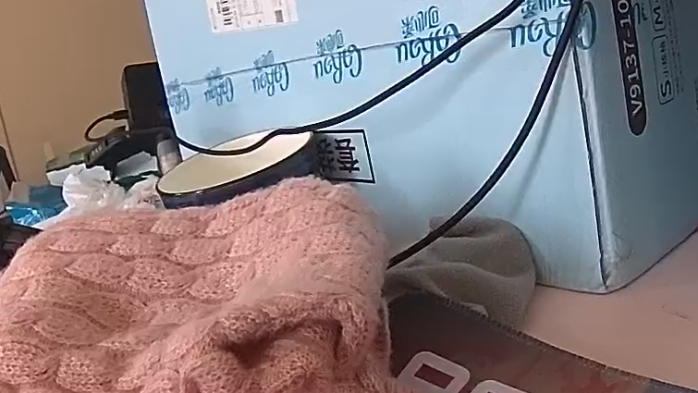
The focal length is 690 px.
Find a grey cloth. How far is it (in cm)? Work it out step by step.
Location: (479, 264)
Edges: (417, 254), (535, 279)
Span in the image = sqrt((535 - 417)**2 + (279 - 254)**2) = 121 px
Actual span ~ 6.4 cm
Depth = focal length * actual span / span in the image = 690 * 6.4 / 121 = 36.5 cm
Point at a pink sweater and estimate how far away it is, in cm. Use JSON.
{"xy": [243, 309], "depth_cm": 22.4}
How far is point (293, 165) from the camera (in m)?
0.429
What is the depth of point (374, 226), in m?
0.301
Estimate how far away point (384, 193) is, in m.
0.447
